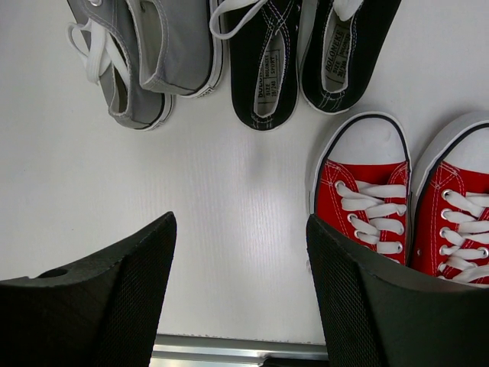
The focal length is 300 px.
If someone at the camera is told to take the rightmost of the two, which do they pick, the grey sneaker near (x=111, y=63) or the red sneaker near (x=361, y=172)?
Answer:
The red sneaker.
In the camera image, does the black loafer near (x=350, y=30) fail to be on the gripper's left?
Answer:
Yes.
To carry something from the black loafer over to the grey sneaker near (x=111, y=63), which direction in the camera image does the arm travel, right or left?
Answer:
Left.
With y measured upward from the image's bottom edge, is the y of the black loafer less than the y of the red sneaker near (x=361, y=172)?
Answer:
No.
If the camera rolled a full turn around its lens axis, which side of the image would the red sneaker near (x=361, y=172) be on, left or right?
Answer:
Right.
